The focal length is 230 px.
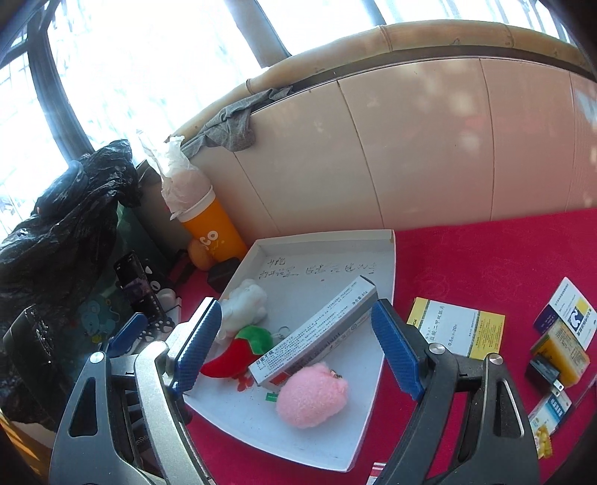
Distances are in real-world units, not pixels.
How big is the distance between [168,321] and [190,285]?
0.125 meters

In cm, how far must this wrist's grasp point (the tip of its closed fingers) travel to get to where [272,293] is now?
24.4

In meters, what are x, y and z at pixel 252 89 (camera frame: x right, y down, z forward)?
(-0.067, -0.236, 0.290)

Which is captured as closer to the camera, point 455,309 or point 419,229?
point 455,309

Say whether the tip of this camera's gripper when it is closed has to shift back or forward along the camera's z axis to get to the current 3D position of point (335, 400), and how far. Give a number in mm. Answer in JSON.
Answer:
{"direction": "forward", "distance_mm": 50}

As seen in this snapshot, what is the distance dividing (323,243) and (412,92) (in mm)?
265

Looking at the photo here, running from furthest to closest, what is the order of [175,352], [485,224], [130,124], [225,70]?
1. [130,124]
2. [225,70]
3. [485,224]
4. [175,352]

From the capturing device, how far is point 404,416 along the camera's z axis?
0.162 meters

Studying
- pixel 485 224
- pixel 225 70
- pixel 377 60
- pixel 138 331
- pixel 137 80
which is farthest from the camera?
pixel 137 80

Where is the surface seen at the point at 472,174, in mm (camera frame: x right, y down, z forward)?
(255, -99, 247)

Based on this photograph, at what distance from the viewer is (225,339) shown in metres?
0.274

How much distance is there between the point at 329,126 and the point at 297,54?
12.3 centimetres

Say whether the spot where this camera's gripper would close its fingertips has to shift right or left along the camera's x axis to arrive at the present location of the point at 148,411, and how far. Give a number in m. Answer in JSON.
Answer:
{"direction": "left", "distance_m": 0.043}

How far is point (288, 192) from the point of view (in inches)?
14.83

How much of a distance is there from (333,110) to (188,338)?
294 mm

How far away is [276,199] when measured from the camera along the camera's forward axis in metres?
0.394

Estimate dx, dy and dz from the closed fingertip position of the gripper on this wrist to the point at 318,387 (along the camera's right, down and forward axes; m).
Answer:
(0.021, 0.101, 0.059)

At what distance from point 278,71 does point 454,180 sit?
0.982 feet

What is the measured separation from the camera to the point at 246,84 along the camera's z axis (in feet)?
0.947

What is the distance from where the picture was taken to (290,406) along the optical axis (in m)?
0.183

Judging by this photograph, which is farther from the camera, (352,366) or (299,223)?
(299,223)

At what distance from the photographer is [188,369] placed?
0.235ft

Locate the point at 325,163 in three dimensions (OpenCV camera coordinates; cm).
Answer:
(4.3, -11.7, 32.0)

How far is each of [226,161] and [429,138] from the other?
0.320m

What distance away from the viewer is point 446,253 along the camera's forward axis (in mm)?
280

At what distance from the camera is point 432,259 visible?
0.285 m
